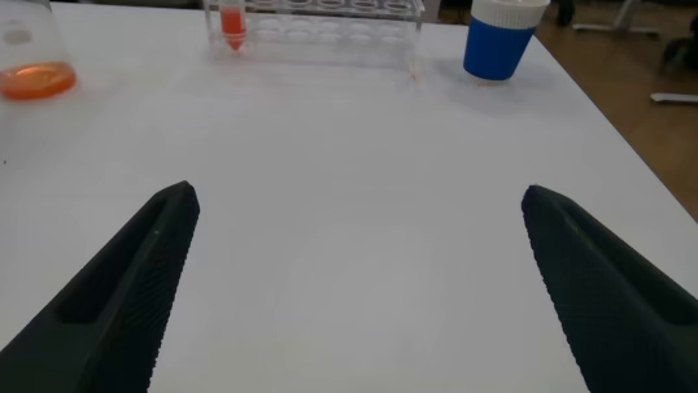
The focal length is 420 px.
How far is it from the red tube @ [228, 14] over to the spot at [27, 179], in cm? No need to be exact. Just the number.
=> 27
closest to cam between the red tube @ [228, 14] and the spot at [117, 144]?
=> spot at [117, 144]
Of the two, the spot at [679, 33] and the cup @ [504, 30], which one is farther back?
=> spot at [679, 33]
I'd like the distance from the camera to the spot at [411, 315]. [cm] No need to be exact. Just the number.
=> 26
Please report the distance between the lens and the spot at [27, 179]. [cm] No need to be exact. Just the number.
=> 32
From the camera's point of view, which is nearer: the spot at [619, 55] or the spot at [457, 129]?
=> spot at [457, 129]
How far is the cup @ [504, 30] away from the spot at [679, 33], in cm? No need to be exact. Just the number.
=> 330
